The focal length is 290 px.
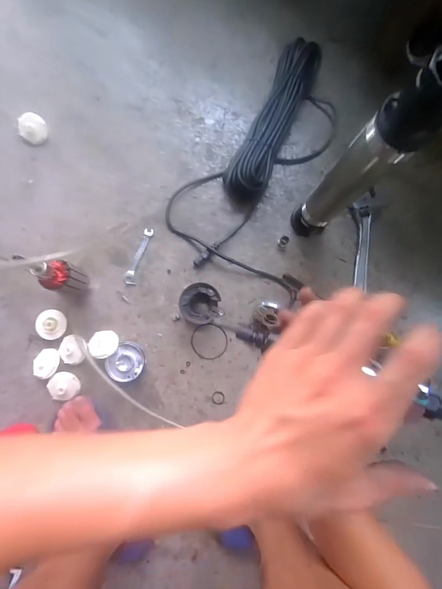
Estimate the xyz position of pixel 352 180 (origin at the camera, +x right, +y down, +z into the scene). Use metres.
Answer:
(0.196, -0.170, 0.435)

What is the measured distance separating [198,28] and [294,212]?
50.5 cm

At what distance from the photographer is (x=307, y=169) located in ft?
2.169

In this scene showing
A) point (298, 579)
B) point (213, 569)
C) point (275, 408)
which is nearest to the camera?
point (275, 408)

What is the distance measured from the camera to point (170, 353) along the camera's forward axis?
0.583m

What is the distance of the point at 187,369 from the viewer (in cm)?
58.0

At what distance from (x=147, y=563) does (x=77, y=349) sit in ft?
1.360

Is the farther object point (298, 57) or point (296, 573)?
point (298, 57)

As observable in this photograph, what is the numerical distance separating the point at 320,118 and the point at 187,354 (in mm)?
610

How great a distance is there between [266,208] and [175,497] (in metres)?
0.578

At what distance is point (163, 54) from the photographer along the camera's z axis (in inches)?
26.47

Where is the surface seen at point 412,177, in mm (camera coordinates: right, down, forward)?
(468, -285, 716)

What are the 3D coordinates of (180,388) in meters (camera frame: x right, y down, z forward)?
(-0.079, 0.184, 0.572)

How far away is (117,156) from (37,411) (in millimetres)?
539

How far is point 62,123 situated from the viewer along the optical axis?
62.8cm

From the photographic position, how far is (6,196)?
608 mm

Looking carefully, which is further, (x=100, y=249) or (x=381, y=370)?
(x=100, y=249)

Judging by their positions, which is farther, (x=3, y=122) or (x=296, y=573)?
(x=3, y=122)

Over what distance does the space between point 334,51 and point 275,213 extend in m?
0.413

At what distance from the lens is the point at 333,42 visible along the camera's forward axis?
2.206ft

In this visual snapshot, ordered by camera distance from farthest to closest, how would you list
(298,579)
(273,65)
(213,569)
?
(273,65) → (213,569) → (298,579)

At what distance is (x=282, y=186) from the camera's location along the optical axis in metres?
0.647

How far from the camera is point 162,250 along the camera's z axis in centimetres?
60.5
